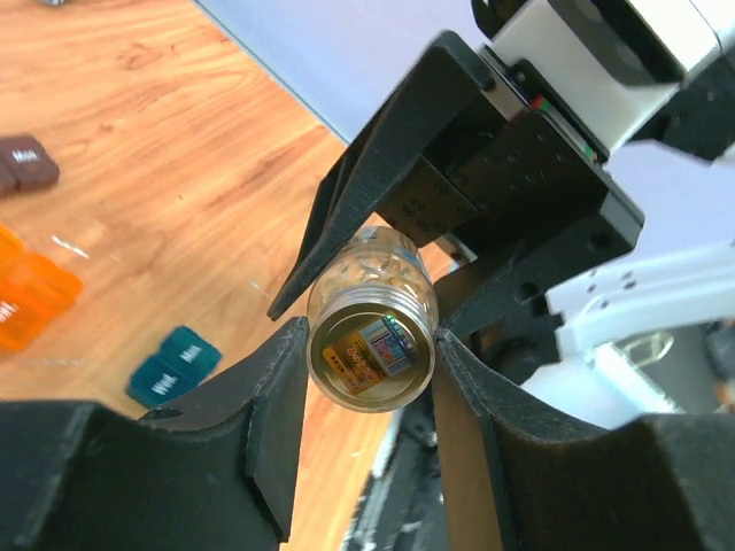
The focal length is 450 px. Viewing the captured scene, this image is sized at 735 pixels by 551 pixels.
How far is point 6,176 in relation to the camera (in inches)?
11.91

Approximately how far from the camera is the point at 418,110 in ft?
0.493

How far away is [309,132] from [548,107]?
1.561 ft

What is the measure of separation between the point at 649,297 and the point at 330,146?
0.418 metres

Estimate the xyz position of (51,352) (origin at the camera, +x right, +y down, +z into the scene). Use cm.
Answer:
(-20.8, 4.7, 28.5)

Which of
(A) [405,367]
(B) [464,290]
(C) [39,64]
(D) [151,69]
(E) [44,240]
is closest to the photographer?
(A) [405,367]

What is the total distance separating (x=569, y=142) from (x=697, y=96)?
10.1cm

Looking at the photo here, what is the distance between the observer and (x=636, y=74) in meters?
0.137

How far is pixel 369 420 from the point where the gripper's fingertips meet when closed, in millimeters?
281

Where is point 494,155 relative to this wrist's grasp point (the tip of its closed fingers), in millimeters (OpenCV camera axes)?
(46, -65, 20)

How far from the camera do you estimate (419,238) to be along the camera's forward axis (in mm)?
224

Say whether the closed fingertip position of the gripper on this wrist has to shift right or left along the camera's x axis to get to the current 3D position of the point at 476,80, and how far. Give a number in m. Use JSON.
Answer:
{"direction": "right", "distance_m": 0.033}

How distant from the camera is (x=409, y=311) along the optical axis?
0.441 ft

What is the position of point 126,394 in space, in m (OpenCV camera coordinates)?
(-0.166, 0.077, 0.297)

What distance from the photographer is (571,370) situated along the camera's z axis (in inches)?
26.74

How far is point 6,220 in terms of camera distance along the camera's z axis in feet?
1.013

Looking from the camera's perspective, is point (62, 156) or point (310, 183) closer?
point (62, 156)

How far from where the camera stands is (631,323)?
1.217ft

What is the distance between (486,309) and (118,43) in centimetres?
49.4

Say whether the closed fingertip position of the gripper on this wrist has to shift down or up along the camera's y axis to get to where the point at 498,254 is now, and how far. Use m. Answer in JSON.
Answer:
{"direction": "up", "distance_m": 0.029}

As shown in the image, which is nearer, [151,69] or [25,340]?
[25,340]

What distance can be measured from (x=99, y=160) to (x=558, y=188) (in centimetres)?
37.6

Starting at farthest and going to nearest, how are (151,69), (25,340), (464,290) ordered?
(151,69)
(25,340)
(464,290)

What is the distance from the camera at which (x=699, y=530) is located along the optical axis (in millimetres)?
29

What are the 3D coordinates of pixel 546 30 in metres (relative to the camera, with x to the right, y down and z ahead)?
(0.056, -0.081, 0.145)

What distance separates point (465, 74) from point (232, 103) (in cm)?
45.3

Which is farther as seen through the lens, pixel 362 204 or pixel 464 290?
pixel 464 290
